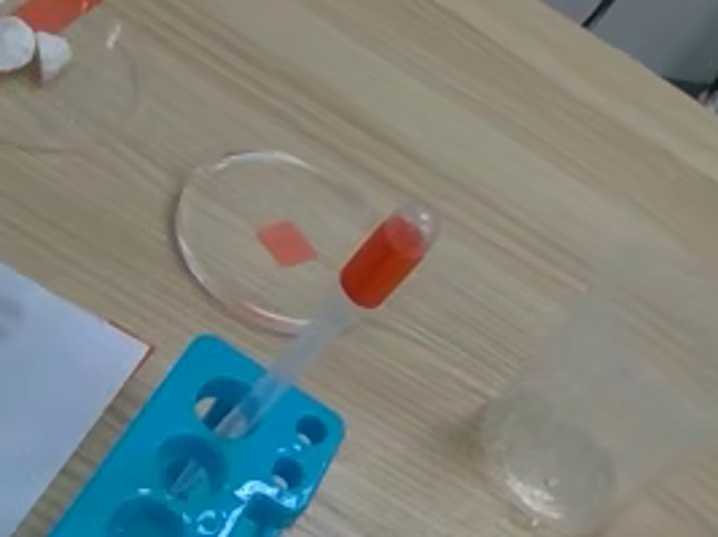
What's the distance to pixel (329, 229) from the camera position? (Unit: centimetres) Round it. approx. 45 centimetres
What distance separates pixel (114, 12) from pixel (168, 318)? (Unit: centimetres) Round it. approx. 17 centimetres
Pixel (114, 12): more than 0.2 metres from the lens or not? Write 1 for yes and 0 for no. 1
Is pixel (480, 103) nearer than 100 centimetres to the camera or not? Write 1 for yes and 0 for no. 1
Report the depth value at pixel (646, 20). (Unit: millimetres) approx. 1890 millimetres
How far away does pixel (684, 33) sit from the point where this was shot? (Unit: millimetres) approx. 1912 millimetres
